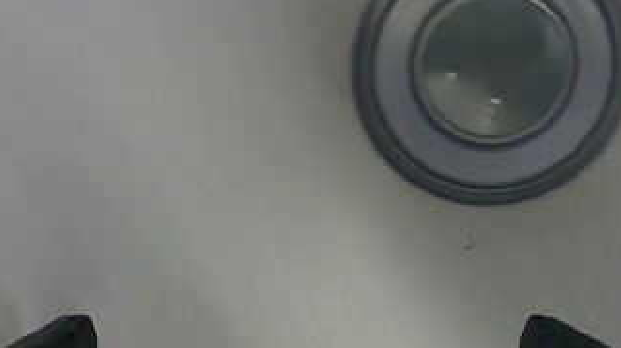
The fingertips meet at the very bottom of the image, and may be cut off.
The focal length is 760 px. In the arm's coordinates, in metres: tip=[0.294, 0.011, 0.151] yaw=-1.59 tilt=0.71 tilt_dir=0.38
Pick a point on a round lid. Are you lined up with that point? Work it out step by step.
Round lid: pixel (492, 55)
Spot straight below the gripper: (430, 206)
Gap right in the picture ≈ 0.020 m
Gap up in the picture ≈ 0.054 m
Picture right, in the arm's axes = (cos(yaw), sin(yaw)) = (cos(-1.59), sin(-1.59)) = (-0.019, -1.000)
Picture up, in the arm's axes = (-sin(yaw), cos(yaw)) = (1.000, -0.019)
Move = gap right * picture right + gap up * picture up = 0.020 * (-0.019, -1.000) + 0.054 * (1.000, -0.019) = (0.054, -0.021) m
Goal = tip + move = (0.294, 0.011) + (0.054, -0.021) = (0.348, -0.010) m
Distance to move = sqrt(0.054^2 + (-0.021)^2) = 0.058 m
Lined up (within 0.02 m)? 0.058 >= 0.02, so no
